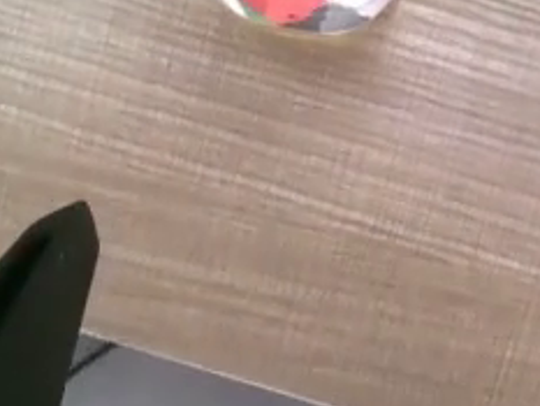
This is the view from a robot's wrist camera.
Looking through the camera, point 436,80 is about 24.3cm away.
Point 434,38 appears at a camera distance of 24.4cm.
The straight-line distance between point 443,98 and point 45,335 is 17.1cm.
